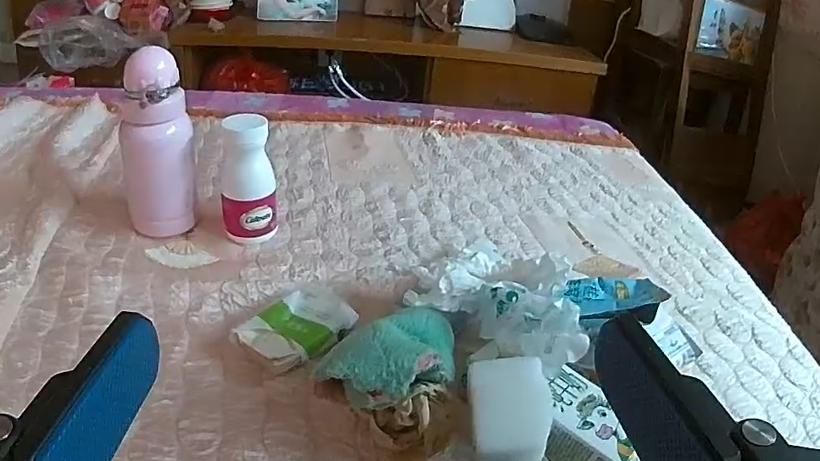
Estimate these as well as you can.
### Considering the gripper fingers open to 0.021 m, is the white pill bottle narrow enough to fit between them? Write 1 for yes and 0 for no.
0

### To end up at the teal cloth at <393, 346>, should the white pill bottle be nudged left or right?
Right

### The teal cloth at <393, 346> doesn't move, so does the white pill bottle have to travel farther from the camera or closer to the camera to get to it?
Closer

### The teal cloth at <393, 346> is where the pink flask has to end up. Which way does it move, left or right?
Right

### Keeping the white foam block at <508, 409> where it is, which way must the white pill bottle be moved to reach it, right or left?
Right

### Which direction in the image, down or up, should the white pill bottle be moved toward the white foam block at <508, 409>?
Down

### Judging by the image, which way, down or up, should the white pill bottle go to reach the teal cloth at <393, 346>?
Down

